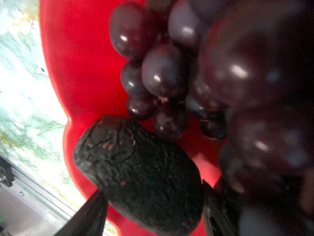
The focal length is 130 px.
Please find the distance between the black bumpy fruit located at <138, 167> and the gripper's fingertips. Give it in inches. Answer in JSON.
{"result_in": 1.5}
